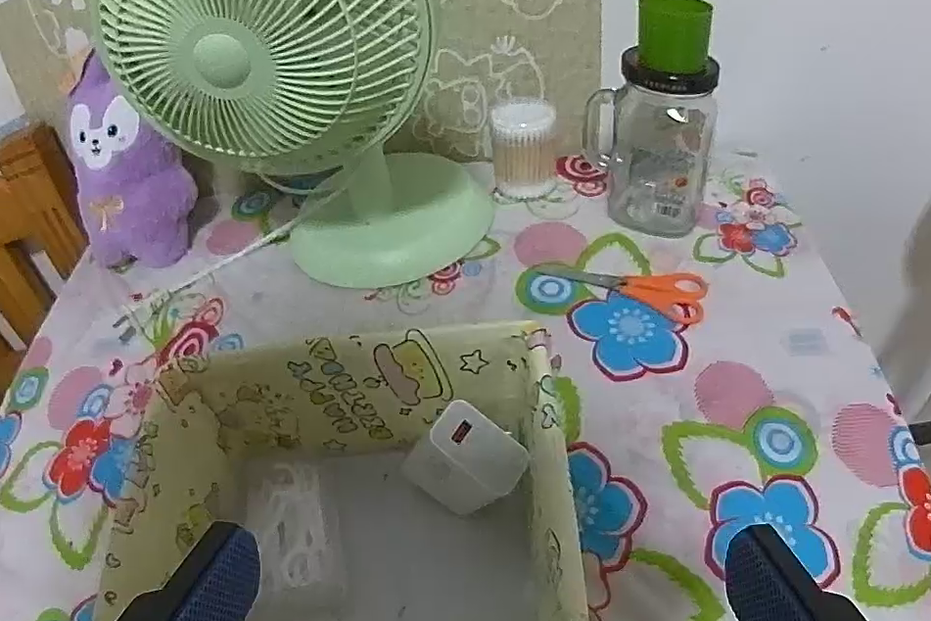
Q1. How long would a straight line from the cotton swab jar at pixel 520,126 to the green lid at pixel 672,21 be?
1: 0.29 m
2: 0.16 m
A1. 2: 0.16 m

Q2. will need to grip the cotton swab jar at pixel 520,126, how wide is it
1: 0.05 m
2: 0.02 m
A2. 1: 0.05 m

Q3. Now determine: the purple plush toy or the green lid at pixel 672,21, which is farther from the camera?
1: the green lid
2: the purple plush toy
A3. 2: the purple plush toy

